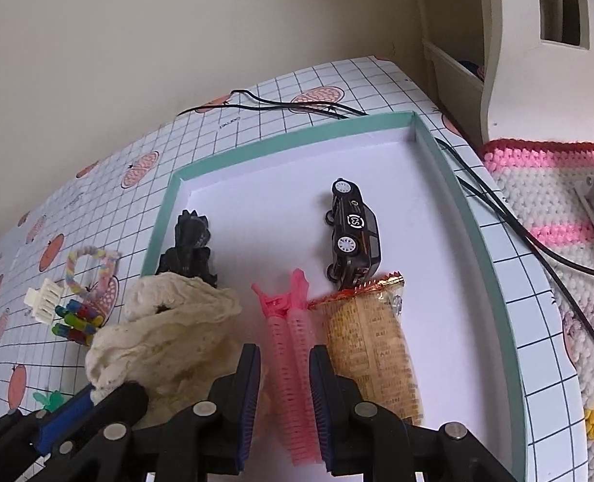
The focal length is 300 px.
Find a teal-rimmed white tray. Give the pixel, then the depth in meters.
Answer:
(295, 137), 0.244 meters

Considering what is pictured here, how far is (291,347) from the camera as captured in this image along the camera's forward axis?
14.4 cm

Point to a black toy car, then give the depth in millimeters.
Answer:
(353, 234), 163 millimeters

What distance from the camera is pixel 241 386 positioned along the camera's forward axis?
8.4 centimetres

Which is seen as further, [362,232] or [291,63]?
[291,63]

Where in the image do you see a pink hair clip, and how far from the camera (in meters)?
(295, 369), 0.137 meters

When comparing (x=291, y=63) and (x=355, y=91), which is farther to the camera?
(x=291, y=63)

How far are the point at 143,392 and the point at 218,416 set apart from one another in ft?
0.216

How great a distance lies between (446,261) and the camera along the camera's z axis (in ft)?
0.558

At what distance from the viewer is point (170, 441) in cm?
5.6

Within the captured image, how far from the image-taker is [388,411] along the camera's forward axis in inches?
2.78

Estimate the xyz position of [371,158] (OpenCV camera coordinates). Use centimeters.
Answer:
(6.2, -7.0, 23.7)

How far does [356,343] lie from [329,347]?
0.014 metres

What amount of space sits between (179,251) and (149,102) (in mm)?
390

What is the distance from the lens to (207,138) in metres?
0.353

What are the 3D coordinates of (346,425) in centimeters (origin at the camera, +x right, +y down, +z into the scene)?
(1.4, 4.9, 6.8)

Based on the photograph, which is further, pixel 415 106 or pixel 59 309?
pixel 415 106

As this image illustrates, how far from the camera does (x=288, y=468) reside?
0.125 meters

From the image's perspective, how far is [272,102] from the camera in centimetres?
35.0

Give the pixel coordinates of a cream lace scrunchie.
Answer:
(174, 330)

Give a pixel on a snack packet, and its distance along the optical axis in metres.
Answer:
[373, 359], 0.127 metres

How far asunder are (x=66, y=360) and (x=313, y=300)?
0.850 feet
